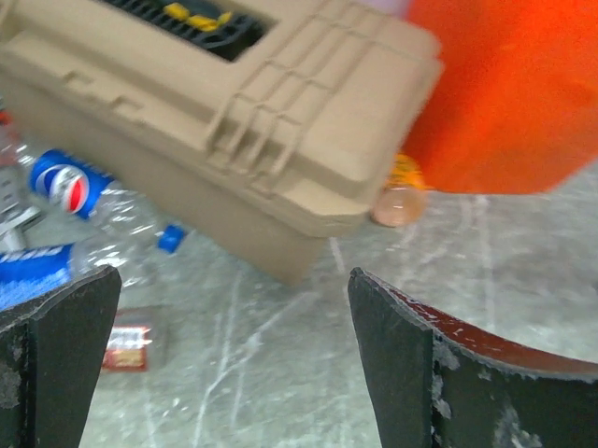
sideways offset the blue label near x=67, y=181 vs gripper
I need it in inches.

7.3in to the left

How far past the fingertips, in the pointing direction, is the blue label near x=67, y=181? I need it in inches.

8.6in

